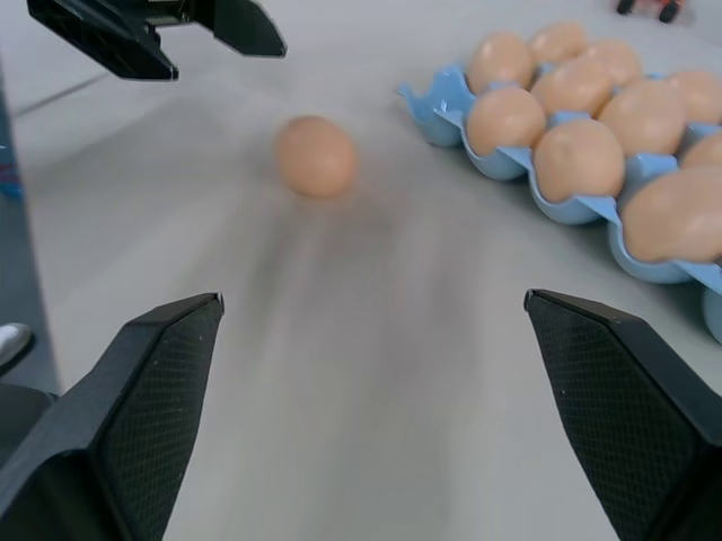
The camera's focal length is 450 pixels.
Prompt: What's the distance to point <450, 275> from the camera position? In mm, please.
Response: 213 millimetres

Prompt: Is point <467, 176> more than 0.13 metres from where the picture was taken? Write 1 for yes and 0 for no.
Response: 1

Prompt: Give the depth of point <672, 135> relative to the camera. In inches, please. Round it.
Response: 9 inches

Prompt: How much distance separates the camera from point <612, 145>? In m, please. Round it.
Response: 0.21 metres

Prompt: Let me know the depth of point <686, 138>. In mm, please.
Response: 231 millimetres

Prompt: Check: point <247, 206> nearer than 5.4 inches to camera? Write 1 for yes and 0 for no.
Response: 0

